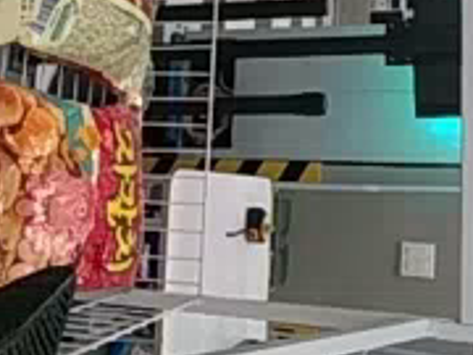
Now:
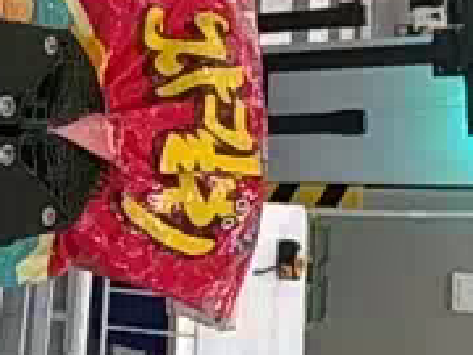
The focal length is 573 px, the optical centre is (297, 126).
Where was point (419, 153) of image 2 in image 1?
[373, 133]
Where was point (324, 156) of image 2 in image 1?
[289, 134]
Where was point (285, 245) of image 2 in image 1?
[252, 212]
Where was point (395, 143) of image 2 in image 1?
[352, 123]
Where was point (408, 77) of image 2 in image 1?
[364, 65]
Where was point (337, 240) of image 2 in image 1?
[298, 211]
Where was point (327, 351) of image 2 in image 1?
hidden
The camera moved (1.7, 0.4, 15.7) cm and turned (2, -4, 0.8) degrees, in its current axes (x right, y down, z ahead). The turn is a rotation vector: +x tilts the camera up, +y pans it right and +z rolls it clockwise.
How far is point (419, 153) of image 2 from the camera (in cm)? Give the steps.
In image 1: (373, 133)
Lens distortion: small
With the camera's turn undone = (373, 133) rotated by (-2, 4, -0.8) degrees = (414, 152)
Disparity in x = 414 - 419 = -5 px, too small to triangulate
Depth by eye ≈ 199.5 cm
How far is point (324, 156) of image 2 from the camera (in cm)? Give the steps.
In image 1: (289, 134)
Lens distortion: small
With the camera's turn undone = (289, 134) rotated by (-2, 4, -0.8) degrees = (329, 154)
Disparity in x = 329 - 324 = 5 px, too small to triangulate
Depth by eye ≈ 209.8 cm
